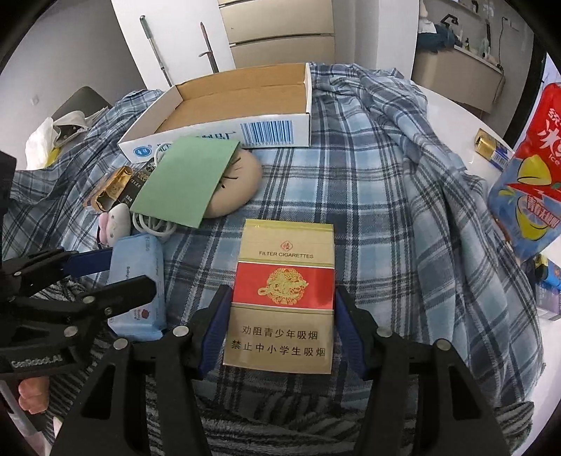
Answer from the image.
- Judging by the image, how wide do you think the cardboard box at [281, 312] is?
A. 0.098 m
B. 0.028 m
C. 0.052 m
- C
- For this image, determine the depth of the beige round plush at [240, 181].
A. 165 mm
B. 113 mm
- A
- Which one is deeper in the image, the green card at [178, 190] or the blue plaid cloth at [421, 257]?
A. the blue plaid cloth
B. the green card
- B
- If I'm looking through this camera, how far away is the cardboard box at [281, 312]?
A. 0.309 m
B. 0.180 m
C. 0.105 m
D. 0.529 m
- C
